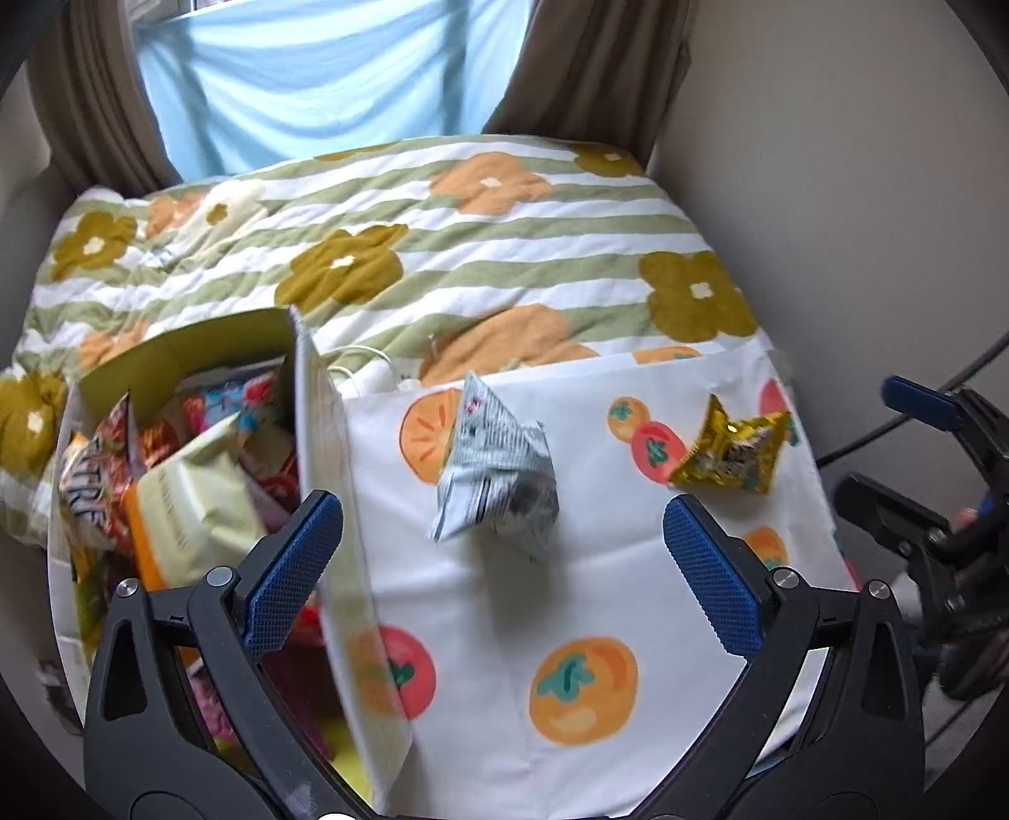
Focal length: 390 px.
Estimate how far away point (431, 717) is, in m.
0.20
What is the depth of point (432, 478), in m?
0.30
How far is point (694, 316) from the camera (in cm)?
67.2
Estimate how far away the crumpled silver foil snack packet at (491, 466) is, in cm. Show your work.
True size ~ 7.1 cm
Endpoints: (448, 456), (556, 483)
Apparent size = sqrt((556 - 448)**2 + (483 - 456)**2) = 111 px
Depth = focal length * true size / apparent size = 390 * 7.1 / 111 = 24.9 cm
